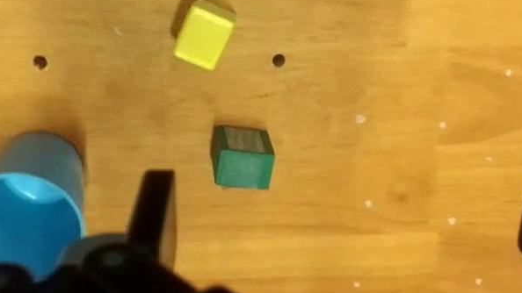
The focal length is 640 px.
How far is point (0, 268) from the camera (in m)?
0.107
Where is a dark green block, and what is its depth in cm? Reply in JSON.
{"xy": [243, 160], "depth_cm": 40.8}
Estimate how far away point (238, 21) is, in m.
0.415
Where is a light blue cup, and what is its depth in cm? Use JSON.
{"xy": [18, 219], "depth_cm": 42.1}
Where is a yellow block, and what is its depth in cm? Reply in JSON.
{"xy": [205, 33], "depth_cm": 37.1}
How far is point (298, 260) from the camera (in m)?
0.498
